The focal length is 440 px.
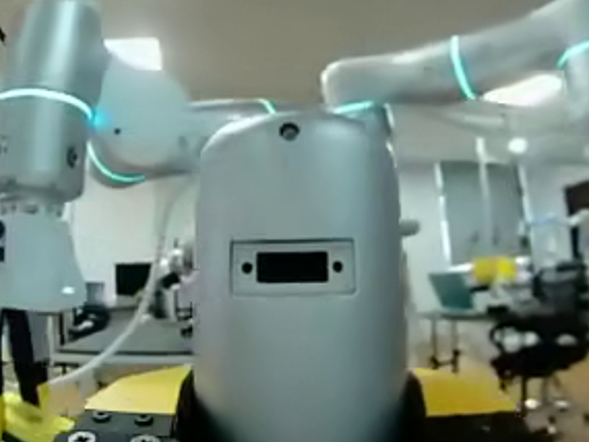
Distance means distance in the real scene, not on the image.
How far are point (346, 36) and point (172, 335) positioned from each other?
236.5cm

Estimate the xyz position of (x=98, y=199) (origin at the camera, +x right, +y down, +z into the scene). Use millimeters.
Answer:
(-2265, -217, 4702)

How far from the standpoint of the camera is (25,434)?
28.9 cm

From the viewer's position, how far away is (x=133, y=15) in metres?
2.50

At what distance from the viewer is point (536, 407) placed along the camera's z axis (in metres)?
2.16

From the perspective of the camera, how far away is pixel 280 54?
318.7 cm

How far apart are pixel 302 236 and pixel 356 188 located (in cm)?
1.5

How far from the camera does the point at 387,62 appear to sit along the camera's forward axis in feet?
2.08

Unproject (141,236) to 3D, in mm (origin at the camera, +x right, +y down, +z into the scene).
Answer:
(-1692, 191, 4657)

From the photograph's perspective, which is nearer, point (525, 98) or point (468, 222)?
point (525, 98)

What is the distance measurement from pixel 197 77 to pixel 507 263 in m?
3.65

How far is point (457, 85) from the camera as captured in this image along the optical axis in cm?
57.2

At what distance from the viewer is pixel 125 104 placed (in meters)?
0.38

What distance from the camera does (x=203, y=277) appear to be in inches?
3.53

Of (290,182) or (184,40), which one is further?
(184,40)

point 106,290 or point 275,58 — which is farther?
point 106,290

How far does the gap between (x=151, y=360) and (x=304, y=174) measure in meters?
1.42

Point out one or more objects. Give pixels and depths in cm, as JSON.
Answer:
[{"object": "inspection probe", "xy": [296, 337], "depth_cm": 8.1}]
